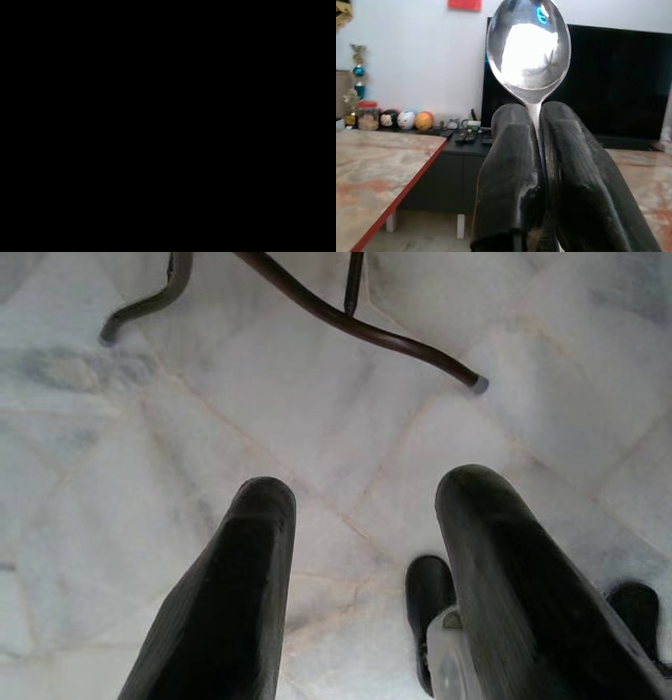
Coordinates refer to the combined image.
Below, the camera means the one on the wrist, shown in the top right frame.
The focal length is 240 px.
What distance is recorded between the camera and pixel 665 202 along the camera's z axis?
1.645 ft

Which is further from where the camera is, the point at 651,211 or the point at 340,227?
the point at 651,211

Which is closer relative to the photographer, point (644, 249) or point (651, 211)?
point (644, 249)

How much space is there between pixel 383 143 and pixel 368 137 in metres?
0.091

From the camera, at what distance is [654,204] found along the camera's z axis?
1.605ft

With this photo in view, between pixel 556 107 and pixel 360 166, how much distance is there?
59.8 cm

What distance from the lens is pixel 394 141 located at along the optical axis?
0.793 m

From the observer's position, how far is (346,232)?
34.4cm

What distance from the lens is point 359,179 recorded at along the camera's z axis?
49.5cm

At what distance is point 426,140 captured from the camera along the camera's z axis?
32.30 inches

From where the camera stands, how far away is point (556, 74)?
0.111m

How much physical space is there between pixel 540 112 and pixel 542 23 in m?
0.049

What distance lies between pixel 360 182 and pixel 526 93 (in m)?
0.502

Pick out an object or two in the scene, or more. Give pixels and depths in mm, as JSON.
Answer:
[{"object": "spoon", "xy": [527, 36], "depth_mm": 112}]

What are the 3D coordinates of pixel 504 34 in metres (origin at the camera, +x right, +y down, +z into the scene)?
(0.000, -0.044, 0.112)

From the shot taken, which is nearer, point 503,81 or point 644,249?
point 644,249

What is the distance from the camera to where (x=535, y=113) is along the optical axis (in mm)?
98

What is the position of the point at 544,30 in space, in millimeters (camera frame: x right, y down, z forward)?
(19, -46, 113)
